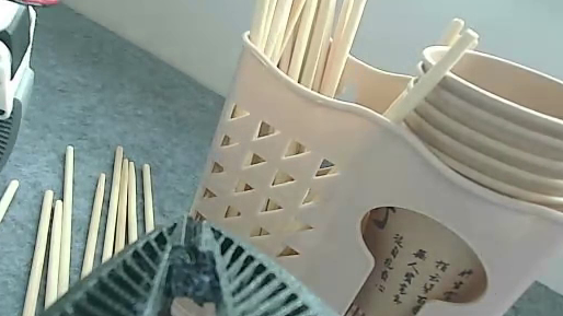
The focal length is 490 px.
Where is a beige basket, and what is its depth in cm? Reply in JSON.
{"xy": [272, 189], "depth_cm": 21.7}
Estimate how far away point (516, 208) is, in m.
0.165
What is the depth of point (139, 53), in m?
0.567
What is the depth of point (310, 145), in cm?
19.9
